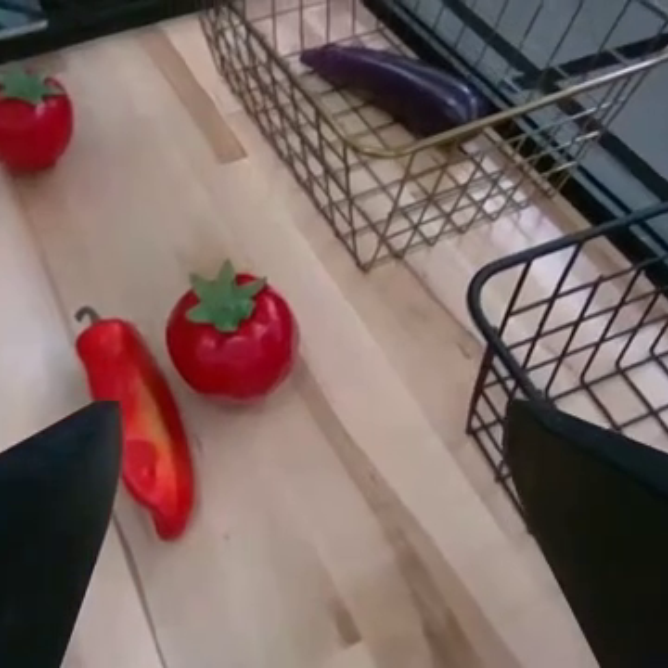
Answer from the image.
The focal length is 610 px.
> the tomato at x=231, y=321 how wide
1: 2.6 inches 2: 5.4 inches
1
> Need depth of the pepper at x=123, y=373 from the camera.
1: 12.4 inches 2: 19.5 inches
1
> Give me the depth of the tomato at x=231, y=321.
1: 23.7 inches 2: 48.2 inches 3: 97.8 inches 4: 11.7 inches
4
